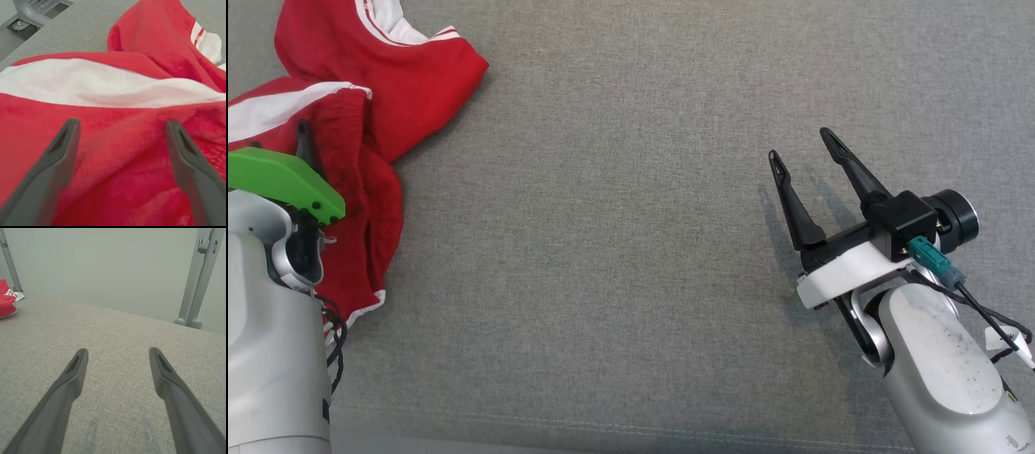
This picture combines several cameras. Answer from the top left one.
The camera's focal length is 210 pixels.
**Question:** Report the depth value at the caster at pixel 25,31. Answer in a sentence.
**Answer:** The camera is 732 millimetres from the caster at pixel 25,31.

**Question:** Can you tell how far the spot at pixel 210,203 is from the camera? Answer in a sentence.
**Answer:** The depth is 67 millimetres.

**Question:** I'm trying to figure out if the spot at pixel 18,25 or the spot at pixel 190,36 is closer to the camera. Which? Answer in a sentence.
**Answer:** That's the spot at pixel 190,36.

